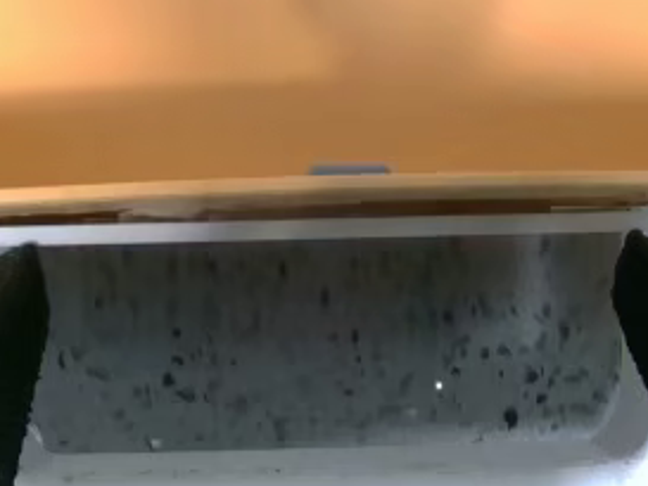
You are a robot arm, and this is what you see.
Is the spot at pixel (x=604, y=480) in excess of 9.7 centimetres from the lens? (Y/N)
Y
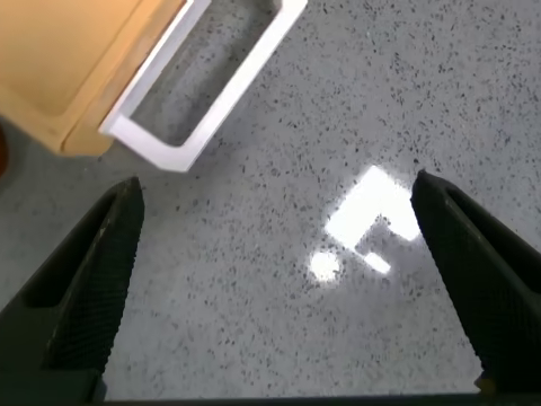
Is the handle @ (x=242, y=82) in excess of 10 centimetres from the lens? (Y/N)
Y
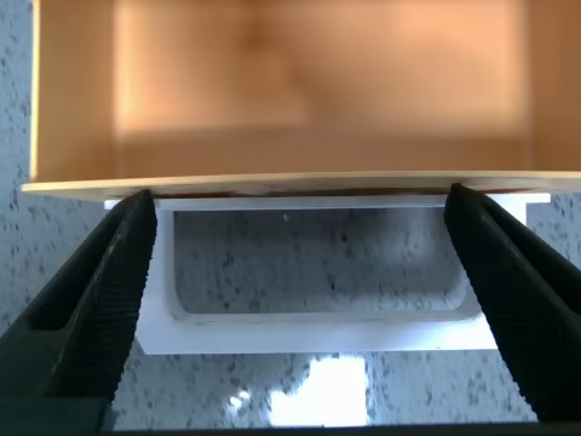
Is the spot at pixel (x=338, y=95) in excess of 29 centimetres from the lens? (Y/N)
N
